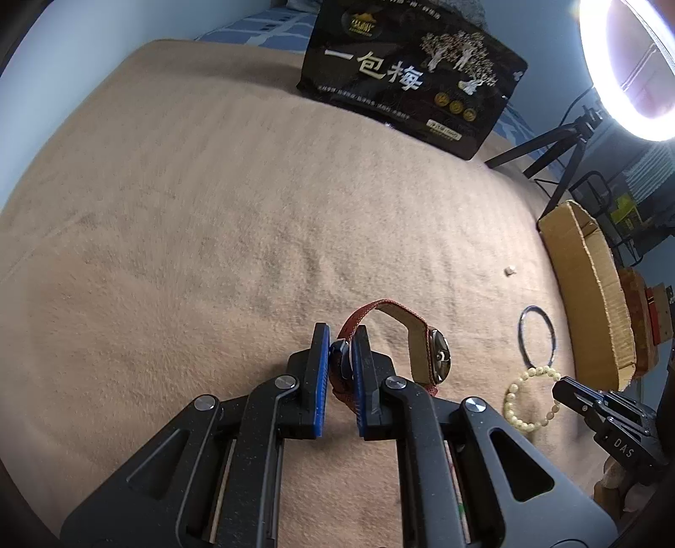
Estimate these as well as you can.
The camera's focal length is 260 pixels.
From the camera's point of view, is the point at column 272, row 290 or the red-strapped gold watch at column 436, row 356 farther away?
The point at column 272, row 290.
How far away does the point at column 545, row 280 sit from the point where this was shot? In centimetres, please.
24.1 cm.
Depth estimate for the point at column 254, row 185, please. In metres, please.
0.175 m.
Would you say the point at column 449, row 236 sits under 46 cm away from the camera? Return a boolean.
True
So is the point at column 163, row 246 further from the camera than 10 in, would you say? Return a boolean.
False
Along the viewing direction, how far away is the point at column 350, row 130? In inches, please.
9.4 in.
